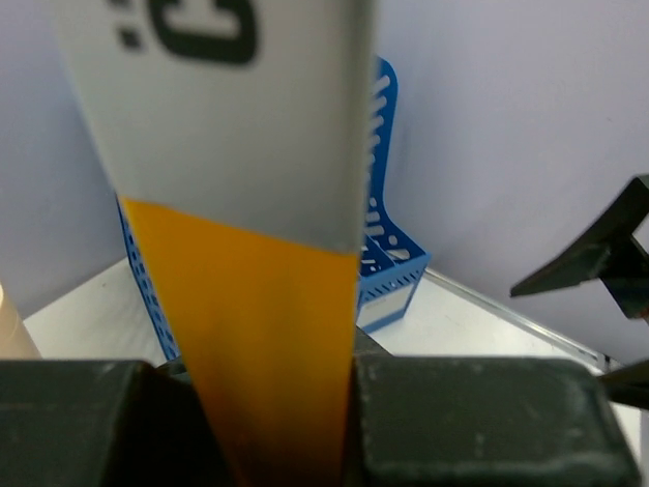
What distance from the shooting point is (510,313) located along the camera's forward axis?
64.3 cm

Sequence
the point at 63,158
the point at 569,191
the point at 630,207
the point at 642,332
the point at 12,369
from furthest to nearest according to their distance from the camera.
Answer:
1. the point at 642,332
2. the point at 569,191
3. the point at 63,158
4. the point at 630,207
5. the point at 12,369

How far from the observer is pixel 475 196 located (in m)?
0.62

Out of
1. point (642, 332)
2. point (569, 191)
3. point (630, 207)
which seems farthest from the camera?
point (642, 332)

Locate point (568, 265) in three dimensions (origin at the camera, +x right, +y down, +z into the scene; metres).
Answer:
(0.188, 0.017, 0.315)

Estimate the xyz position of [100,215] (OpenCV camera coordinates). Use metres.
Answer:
(-0.299, -0.038, 0.533)

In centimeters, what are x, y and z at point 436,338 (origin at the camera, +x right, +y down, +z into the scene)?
(15.6, 13.3, 57.0)

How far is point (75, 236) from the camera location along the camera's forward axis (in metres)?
0.51

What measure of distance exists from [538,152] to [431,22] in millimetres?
223

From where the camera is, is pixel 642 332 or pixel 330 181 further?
pixel 642 332

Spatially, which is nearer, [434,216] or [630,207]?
[630,207]

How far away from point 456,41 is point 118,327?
567 millimetres

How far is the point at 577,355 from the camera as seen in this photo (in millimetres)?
600

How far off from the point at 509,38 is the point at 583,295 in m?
0.38

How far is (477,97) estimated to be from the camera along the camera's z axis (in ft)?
1.80

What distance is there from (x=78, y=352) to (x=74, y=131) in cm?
25.6

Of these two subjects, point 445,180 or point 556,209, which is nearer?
point 556,209

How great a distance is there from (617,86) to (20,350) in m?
0.62

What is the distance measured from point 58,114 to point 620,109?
63.4 centimetres

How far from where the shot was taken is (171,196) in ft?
0.16

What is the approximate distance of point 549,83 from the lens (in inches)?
19.76

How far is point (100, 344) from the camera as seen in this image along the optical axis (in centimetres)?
48.0

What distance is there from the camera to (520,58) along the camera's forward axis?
50.5cm
